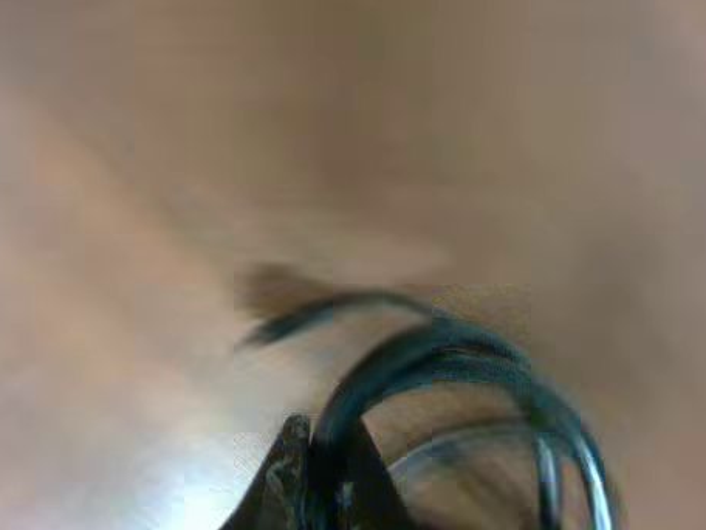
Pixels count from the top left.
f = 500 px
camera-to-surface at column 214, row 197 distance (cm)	24
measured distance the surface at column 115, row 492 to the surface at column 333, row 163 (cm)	21
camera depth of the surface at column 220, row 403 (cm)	27
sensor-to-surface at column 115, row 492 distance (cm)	26
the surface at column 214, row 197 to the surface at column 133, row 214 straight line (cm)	4
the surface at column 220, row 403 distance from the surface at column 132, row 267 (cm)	9
